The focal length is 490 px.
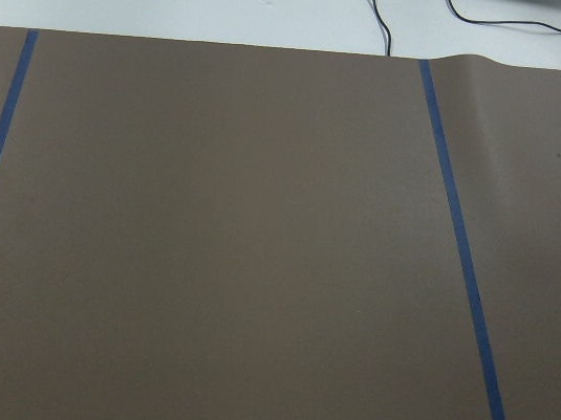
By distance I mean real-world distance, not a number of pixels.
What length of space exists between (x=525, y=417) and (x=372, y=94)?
0.310 meters

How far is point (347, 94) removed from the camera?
489 mm

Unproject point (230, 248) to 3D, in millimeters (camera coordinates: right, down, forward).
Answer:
(-41, 31, 392)

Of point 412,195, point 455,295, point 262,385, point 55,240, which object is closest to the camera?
point 262,385

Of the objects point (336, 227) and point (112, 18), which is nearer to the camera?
point (336, 227)

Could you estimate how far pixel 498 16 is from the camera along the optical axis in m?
0.747

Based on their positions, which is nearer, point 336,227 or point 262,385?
point 262,385

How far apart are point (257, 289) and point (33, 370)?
0.552 ft

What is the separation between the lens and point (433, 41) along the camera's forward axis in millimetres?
702

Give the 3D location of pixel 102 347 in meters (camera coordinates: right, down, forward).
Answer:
(-0.127, 0.098, 0.342)

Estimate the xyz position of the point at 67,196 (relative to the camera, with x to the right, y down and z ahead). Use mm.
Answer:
(-175, -11, 395)

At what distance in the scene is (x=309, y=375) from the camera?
1.158 feet

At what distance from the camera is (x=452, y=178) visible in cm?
45.6

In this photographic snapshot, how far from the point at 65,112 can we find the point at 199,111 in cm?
12.0

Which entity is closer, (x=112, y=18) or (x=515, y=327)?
(x=515, y=327)

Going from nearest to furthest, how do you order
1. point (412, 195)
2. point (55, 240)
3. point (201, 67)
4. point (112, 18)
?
point (55, 240) < point (412, 195) < point (201, 67) < point (112, 18)

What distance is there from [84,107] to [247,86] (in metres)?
0.154

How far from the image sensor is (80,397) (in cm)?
32.4

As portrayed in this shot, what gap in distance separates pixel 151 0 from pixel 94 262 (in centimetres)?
44.2

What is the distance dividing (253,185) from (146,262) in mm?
112

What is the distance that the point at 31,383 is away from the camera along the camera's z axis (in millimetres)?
324

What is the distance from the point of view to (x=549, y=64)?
0.713 m

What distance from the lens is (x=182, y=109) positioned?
0.453 meters
